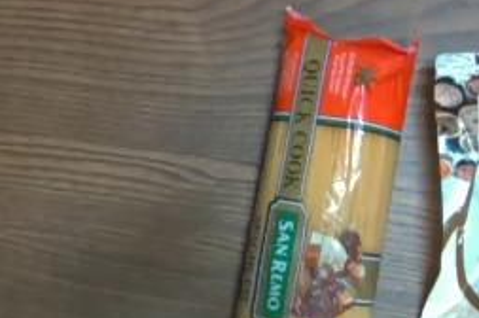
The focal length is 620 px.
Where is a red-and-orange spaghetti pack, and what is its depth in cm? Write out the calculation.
Position in the image: (313, 258)
Opposite edges: (247, 257), (375, 281)
Apparent size = √((375 - 247)² + (281 - 257)²) = 130 px
True size ≈ 8.0 cm
Distance = focal length × true size / apparent size = 620 × 8.0 / 130 = 38.2 cm
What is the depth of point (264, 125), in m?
0.408
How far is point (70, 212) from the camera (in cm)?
42.3
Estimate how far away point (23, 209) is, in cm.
42.6
